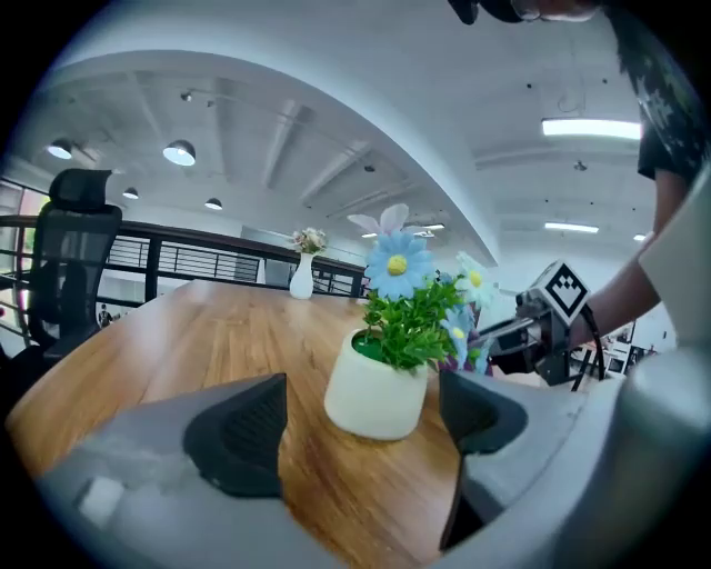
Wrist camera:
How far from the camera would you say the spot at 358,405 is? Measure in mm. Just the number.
123
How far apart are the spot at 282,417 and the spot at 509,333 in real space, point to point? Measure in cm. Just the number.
25.0
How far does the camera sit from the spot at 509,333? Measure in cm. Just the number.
16.7
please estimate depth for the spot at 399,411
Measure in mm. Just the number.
121
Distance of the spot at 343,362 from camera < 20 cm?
Yes
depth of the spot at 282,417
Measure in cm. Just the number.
6.8
